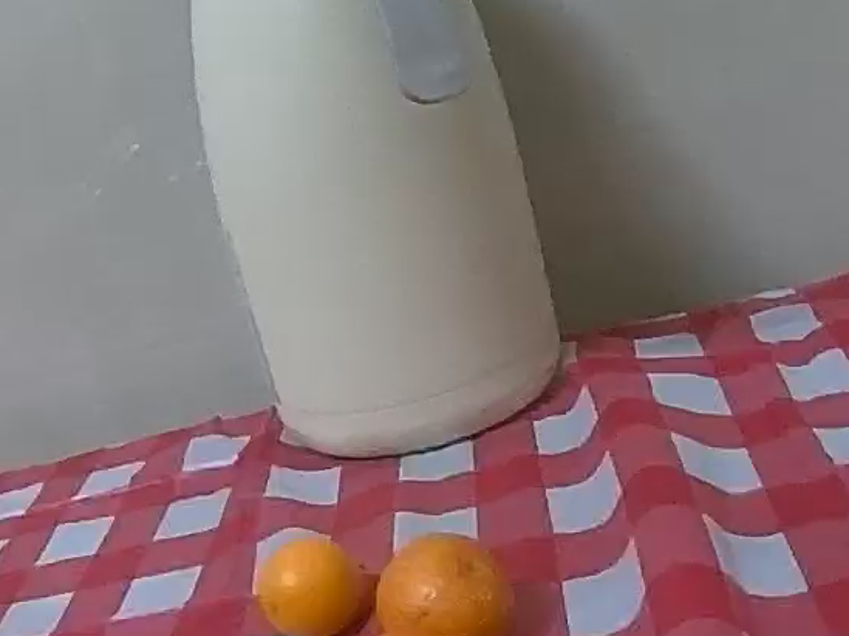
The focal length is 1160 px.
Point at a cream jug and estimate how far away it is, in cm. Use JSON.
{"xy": [365, 147], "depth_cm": 41.8}
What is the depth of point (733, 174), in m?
0.568
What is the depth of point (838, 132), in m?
0.562
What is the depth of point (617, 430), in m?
0.423
